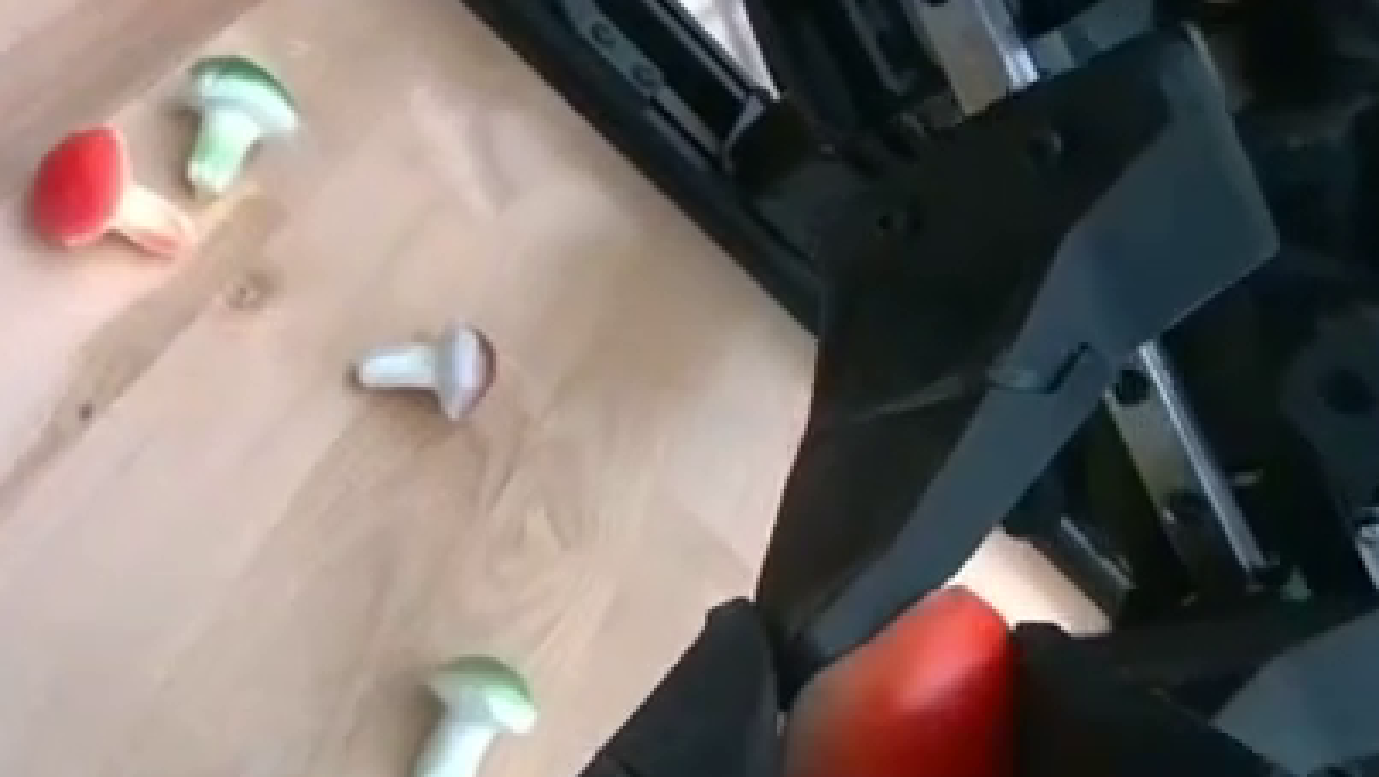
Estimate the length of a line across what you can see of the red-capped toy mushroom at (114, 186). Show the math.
True size ≈ 2.4 cm
Edge pixels: (111, 231), (119, 132)
Size in pixels = sqrt((119 - 111)^2 + (231 - 132)^2) = 99 px
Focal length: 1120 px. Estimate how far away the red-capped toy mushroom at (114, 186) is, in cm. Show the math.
Distance from the camera = focal length * true size / size in pixels = 1120 * 2.4 / 99 = 27.2 cm
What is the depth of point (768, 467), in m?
0.418
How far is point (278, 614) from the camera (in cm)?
27.2
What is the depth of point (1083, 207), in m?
0.126
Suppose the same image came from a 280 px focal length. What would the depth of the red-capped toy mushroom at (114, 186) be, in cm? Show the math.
Distance from the camera = focal length * true size / size in pixels = 280 * 2.4 / 99 = 6.8 cm
